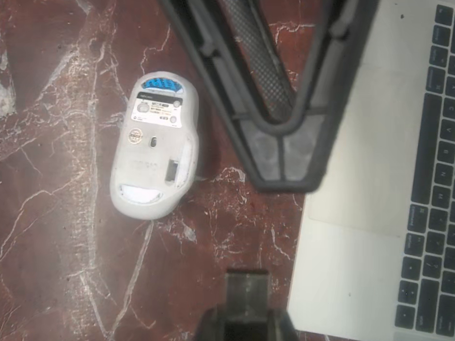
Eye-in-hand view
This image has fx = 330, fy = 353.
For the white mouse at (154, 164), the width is 6.3 centimeters.
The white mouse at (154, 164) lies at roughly 25.0 centimeters from the camera.
